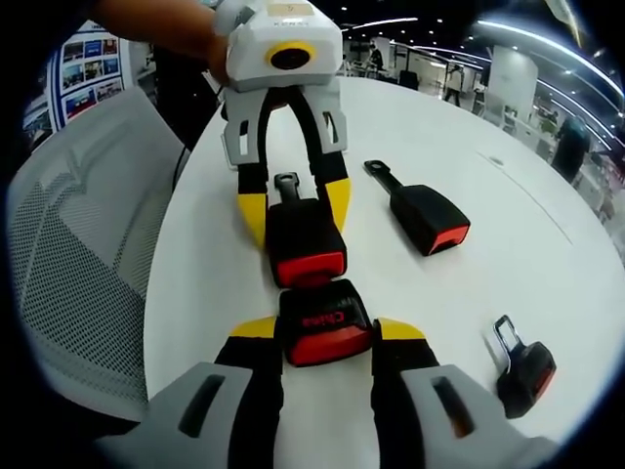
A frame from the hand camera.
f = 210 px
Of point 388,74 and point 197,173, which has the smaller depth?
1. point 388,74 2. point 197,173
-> 2
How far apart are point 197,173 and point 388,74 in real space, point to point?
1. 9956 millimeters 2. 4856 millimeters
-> 2
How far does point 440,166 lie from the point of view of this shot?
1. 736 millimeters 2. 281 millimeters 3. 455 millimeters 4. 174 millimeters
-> 2
